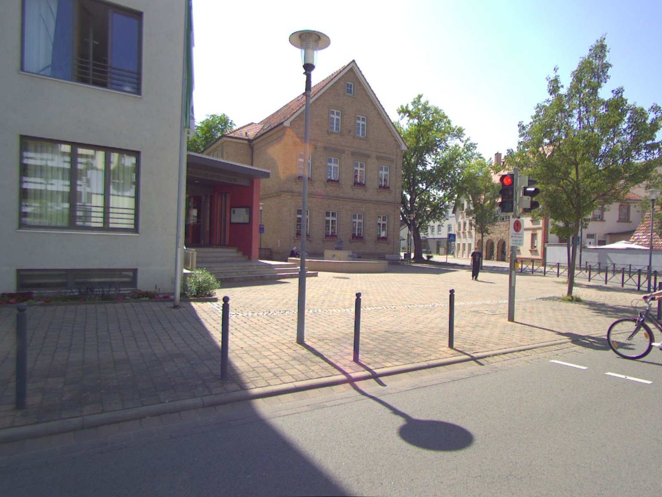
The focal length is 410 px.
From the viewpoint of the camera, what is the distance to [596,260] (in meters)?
35.5

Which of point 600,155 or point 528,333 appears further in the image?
point 600,155

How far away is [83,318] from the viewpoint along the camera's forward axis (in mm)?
6858

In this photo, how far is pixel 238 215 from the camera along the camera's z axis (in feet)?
59.8

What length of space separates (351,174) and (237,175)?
16.8 meters

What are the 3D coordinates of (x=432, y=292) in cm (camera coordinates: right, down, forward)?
(333, 137, 1325)

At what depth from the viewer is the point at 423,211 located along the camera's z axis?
4140 centimetres

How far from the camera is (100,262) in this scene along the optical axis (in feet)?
31.8

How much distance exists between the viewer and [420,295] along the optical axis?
473 inches

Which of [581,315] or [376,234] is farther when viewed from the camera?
[376,234]

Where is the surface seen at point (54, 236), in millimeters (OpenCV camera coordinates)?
(-6199, -261, 9201)

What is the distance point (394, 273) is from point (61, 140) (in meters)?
14.6

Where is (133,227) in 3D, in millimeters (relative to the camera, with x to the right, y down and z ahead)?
(-4892, -487, 10161)

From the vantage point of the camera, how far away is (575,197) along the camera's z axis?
12974 millimetres

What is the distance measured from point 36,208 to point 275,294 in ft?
19.2

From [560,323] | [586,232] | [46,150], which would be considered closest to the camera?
[560,323]

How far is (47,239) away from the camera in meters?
9.15

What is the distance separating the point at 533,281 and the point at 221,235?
15306 millimetres

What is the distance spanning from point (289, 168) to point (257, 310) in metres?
22.9

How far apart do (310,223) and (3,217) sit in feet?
76.4

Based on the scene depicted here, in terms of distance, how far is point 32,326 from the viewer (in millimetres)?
6183

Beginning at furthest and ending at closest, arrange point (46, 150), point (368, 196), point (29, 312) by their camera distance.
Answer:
point (368, 196)
point (46, 150)
point (29, 312)

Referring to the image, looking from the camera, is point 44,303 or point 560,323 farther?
point 560,323
